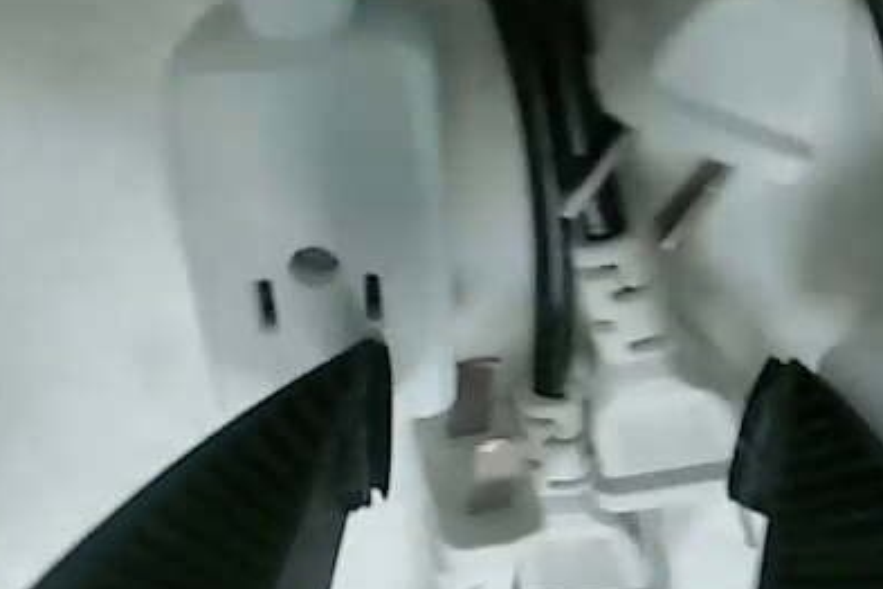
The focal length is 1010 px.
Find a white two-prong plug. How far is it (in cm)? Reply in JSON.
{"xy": [607, 551], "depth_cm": 14.1}
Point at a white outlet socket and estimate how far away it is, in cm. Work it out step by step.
Position in the image: (308, 198)
Endpoints: (173, 199), (444, 181)
Size in the image = √((444 - 173)² + (199 - 181)²) = 272 px
True size ≈ 2.9 cm
Depth = focal length · true size / size in the image = 1010 · 2.9 / 272 = 10.8 cm
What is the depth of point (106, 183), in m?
0.13
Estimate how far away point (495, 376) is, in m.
0.14
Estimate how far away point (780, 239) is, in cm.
11.8
